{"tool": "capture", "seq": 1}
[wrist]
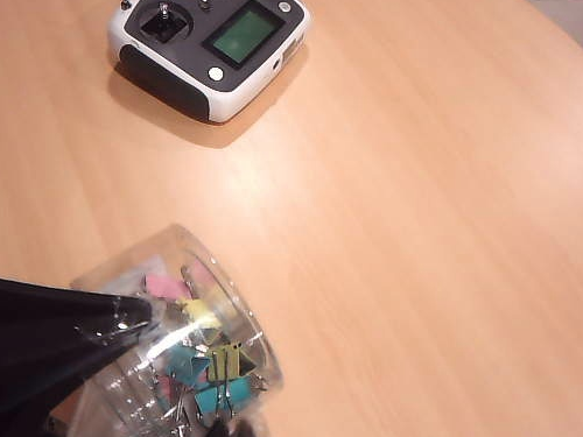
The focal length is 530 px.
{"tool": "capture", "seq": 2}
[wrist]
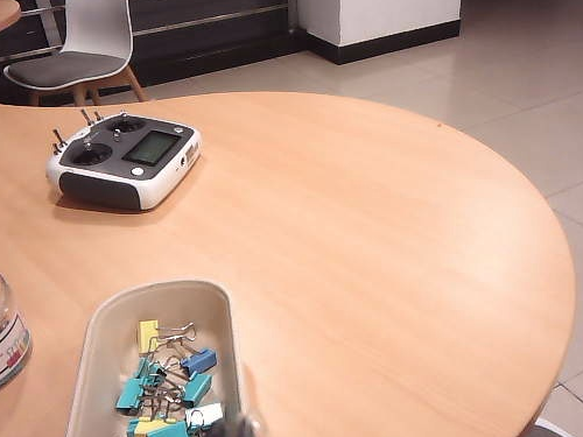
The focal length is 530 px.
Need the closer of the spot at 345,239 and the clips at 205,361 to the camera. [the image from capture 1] the clips at 205,361
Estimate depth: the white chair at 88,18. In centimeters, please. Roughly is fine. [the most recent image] roughly 219 cm
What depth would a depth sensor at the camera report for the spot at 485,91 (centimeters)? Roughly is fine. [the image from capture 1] roughly 57 cm
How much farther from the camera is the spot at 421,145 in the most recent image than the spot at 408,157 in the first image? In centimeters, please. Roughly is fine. 21 cm
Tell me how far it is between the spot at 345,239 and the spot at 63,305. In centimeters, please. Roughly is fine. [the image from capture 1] roughly 29 cm
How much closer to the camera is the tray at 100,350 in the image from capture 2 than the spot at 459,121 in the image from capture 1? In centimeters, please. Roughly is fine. 15 cm
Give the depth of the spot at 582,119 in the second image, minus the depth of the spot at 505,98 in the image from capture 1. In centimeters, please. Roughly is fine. 198 cm
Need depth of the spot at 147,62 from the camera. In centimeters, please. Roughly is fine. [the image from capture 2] roughly 326 cm
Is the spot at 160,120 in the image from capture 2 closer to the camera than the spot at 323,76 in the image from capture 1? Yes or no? no
